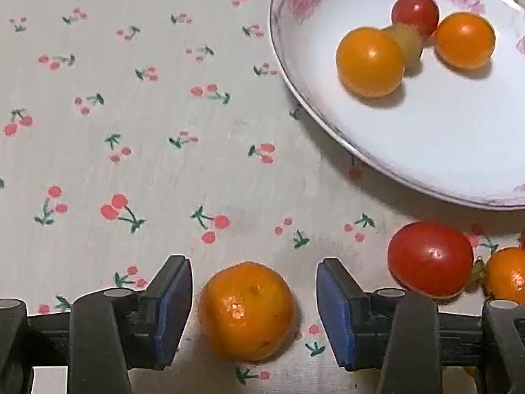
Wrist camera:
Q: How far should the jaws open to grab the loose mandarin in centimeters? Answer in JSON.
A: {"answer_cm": 3}
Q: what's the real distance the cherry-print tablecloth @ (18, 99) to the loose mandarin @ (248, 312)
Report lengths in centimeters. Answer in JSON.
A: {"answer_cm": 15}
